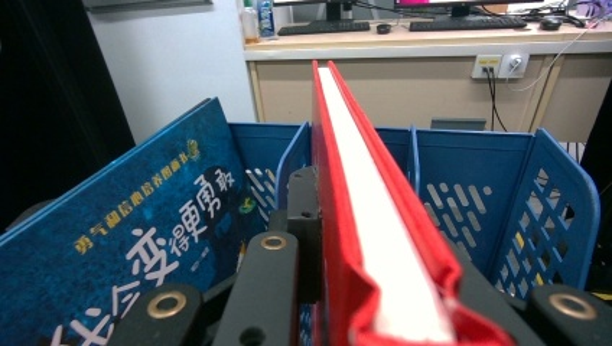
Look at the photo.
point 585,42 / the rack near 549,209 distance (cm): 129
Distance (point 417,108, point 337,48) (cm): 42
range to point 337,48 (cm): 127
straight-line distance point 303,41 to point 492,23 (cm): 77
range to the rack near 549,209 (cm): 19
